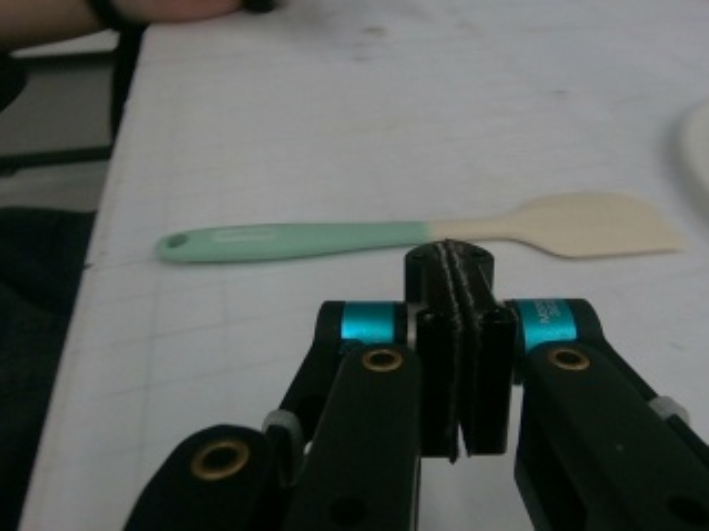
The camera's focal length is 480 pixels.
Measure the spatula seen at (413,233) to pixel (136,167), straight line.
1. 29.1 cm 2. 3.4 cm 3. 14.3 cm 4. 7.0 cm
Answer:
3
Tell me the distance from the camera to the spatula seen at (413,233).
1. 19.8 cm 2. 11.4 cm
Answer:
1
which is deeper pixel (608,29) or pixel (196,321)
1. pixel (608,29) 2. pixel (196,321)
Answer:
1
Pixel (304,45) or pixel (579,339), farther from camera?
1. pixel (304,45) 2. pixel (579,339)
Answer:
1
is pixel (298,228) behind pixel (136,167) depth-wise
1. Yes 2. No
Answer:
2
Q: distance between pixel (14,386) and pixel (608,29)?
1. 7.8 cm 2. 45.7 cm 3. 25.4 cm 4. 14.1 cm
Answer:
2
